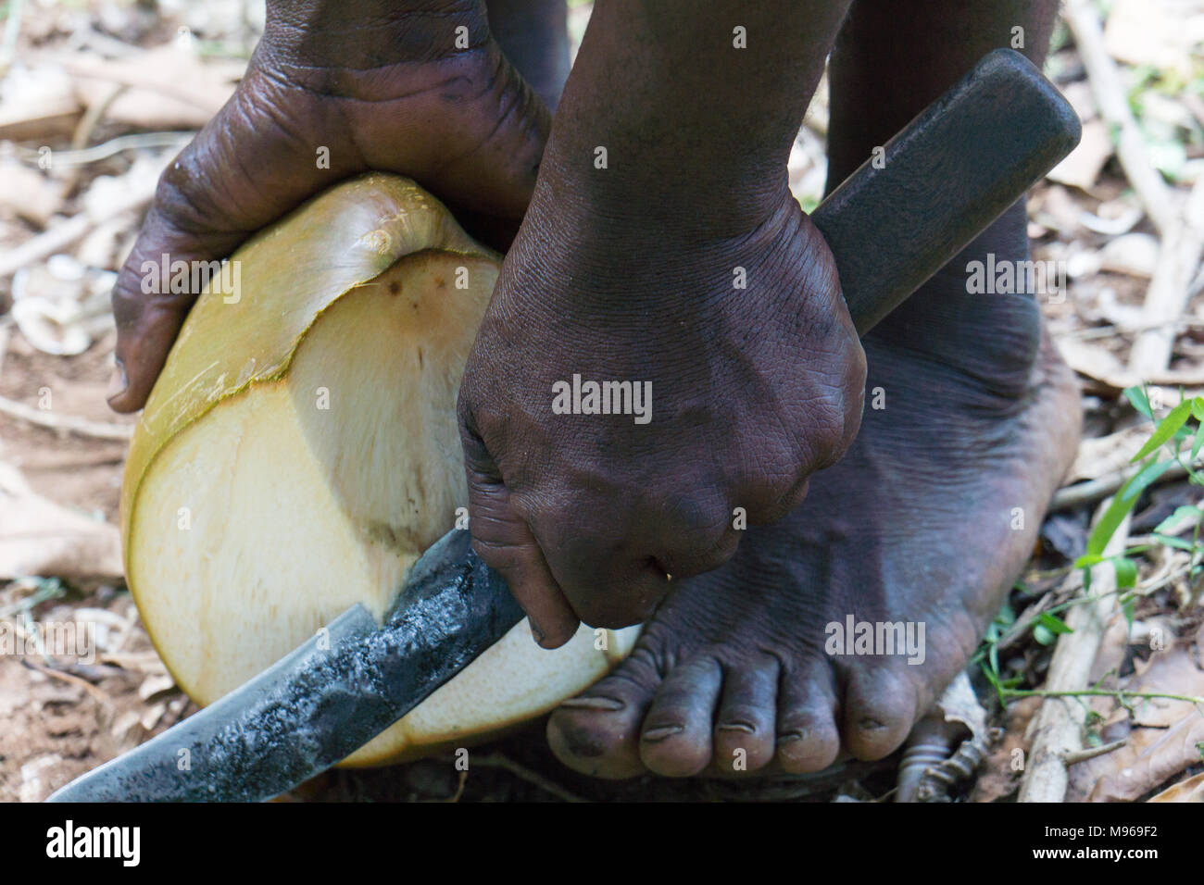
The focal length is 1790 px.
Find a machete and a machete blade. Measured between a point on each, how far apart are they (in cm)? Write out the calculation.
Machete: pixel (476, 599), depth ~ 50.8 cm
Machete blade: pixel (318, 692), depth ~ 51.1 cm
Difference in the image plane ~ 5.3 cm
Depth difference = 51.1 - 50.8 = 0.3 cm
Total distance = sqrt(difference in the image plane**2 + depth difference**2) = sqrt(5.3**2 + 0.3**2) = 5.3 cm
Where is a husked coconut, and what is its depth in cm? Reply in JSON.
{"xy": [324, 457], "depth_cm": 55.2}
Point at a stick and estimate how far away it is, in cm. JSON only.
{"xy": [1071, 679], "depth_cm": 58.3}
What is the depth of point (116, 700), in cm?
62.5
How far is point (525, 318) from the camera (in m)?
0.470
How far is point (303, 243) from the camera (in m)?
0.547
